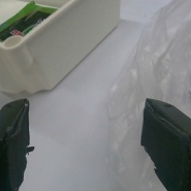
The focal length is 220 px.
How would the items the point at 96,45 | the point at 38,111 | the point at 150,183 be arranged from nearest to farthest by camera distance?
the point at 150,183 → the point at 38,111 → the point at 96,45

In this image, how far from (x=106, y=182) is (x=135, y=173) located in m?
0.02

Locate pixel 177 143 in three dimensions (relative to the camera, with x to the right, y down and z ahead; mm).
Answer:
(27, 16, 77)

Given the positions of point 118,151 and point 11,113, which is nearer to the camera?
point 11,113

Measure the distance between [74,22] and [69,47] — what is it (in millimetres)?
26

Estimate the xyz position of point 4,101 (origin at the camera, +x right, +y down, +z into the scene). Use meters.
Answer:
(-0.107, 0.007, 0.252)

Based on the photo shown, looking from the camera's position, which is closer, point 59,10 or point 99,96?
point 59,10

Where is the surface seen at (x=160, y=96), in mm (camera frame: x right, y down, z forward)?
(58, 1, 213)

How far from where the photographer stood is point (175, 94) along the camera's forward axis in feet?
0.69

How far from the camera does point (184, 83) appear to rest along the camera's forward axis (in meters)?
0.21

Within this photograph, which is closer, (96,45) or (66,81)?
(66,81)

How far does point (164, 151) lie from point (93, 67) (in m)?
0.19

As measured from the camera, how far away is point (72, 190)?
0.18m

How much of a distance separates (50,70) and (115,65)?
77mm

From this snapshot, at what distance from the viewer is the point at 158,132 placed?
0.295ft

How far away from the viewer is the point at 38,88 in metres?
0.24

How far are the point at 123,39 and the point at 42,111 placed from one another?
13.8 centimetres

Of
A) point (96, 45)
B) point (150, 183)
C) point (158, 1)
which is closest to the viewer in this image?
point (150, 183)

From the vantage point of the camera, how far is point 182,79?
217 mm

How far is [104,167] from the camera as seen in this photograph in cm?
18.5

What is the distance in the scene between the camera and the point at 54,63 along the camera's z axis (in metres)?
0.23

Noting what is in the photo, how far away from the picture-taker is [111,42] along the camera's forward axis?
0.956 feet

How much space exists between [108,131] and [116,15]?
16.3cm
